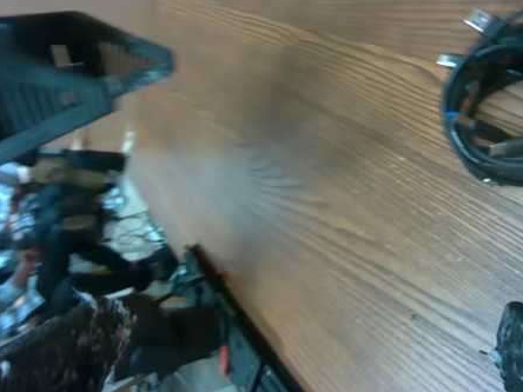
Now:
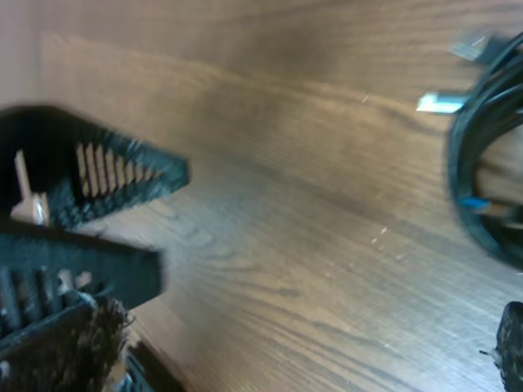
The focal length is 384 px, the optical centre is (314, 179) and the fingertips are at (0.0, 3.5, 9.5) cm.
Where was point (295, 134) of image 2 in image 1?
[351, 83]
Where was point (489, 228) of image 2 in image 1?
[458, 133]
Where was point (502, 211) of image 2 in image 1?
[467, 121]
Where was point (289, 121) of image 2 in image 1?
[348, 73]
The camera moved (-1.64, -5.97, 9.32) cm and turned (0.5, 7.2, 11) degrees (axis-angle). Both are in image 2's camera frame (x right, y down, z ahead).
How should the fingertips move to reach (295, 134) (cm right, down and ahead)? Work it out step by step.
In image 1: (351, 83)
Lens distortion: small
With the camera's turn undone = (351, 83) rotated by (-0.5, -7.2, -11) degrees = (284, 86)
Disparity in y = 86 - 134 = -48 px
Pixels from centre = 86 - 179 = -93 px
Depth = (focal length * move down - pixels from centre * move ahead) / disparity = (384 * (-5.97) - (-93) * 9.32) / (-48) = (-2292.48 - (-866.76)) / (-48) = -1425.72 / (-48) = 29.7 cm
Right of the camera = (x - centre x) * depth / focal length = (295 - 314) * 29.7 / 384 = -1.5 cm
Down from the camera = (y - centre y) * depth / focal length = (134 - 179) * 29.7 / 384 = -3.5 cm
From the fingertips = (right, down, depth) - fingertips = (-1.5, -3.5, 29.7) - (0.0, 3.5, 9.5) = (-1.5, -7.0, 20.2) cm
If I closed now, would that point be between the fingertips? no
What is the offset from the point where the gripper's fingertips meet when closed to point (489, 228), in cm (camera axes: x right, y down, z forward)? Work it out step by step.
In image 1: (458, 133)
Lens distortion: small
With the camera's turn undone = (458, 133) rotated by (-0.5, -7.2, -11) degrees = (395, 117)
Disparity in y = 117 - 228 = -111 px
Pixels from centre = 117 - 179 = -62 px
Depth = (focal length * move down - pixels from centre * move ahead) / disparity = (384 * (-5.97) - (-62) * 9.32) / (-111) = (-2292.48 - (-577.84)) / (-111) = -1714.64 / (-111) = 15.4 cm
Right of the camera = (x - centre x) * depth / focal length = (489 - 314) * 15.4 / 384 = 7.0 cm
Down from the camera = (y - centre y) * depth / focal length = (228 - 179) * 15.4 / 384 = 2.0 cm
From the fingertips = (right, down, depth) - fingertips = (7.0, 2.0, 15.4) - (0.0, 3.5, 9.5) = (7.0, -1.5, 5.9) cm
If I closed now, would that point be between the fingertips? no
